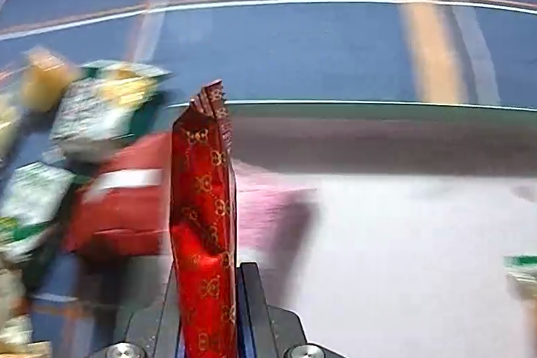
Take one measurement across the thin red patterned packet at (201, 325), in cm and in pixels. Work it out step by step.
Physical size ≈ 1.2 cm
Endpoints: (180, 326), (237, 325)
Size in pixels = √((237 − 180)² + (326 − 325)²) = 57 px
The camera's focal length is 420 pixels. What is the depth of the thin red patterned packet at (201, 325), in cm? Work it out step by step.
Depth = focal length × physical size ÷ size in pixels = 420 × 1.2 ÷ 57 = 8.8 cm
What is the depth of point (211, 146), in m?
0.09
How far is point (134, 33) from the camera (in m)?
0.32
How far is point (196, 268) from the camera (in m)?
0.09
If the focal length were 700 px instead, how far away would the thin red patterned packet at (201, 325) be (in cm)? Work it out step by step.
Depth = focal length × physical size ÷ size in pixels = 700 × 1.2 ÷ 57 = 14.7 cm
